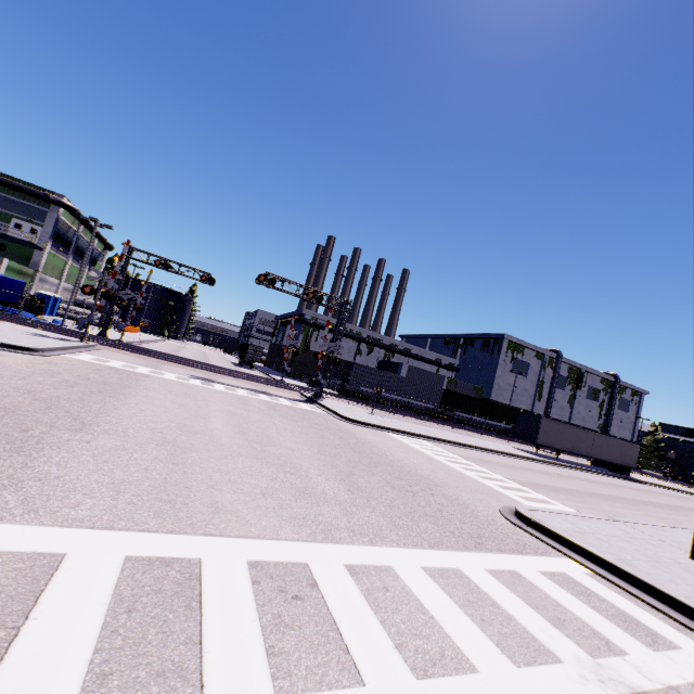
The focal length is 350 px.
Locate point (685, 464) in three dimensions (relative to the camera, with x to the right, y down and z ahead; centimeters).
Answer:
(5124, 1779, 5247)

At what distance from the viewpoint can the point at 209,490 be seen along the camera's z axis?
631cm

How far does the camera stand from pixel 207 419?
11.9m

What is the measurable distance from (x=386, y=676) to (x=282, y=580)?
5.13ft

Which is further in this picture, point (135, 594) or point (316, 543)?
point (316, 543)

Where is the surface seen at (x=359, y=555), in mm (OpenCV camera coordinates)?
(195, 3266, 5430)

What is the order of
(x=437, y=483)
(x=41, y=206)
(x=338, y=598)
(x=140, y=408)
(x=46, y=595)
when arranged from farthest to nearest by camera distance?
1. (x=41, y=206)
2. (x=437, y=483)
3. (x=140, y=408)
4. (x=338, y=598)
5. (x=46, y=595)

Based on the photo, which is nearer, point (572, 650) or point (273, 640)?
point (273, 640)

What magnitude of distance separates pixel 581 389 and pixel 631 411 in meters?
16.6

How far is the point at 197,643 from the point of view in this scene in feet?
10.2

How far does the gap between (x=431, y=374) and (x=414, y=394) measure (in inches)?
532

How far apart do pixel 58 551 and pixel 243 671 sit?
8.08 ft

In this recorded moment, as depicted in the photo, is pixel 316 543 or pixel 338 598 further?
pixel 316 543

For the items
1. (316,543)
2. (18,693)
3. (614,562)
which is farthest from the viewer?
(614,562)

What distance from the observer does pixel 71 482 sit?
5293 mm

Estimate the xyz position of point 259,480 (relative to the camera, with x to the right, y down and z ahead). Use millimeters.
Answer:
(-1876, 2878, 7457)

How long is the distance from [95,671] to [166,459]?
197 inches

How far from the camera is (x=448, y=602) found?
15.8 ft

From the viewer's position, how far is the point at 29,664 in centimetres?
255

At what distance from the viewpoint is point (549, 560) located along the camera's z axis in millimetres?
7418

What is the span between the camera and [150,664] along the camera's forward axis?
9.18ft

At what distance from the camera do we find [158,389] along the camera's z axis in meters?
14.9

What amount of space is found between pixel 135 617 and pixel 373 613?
2562mm
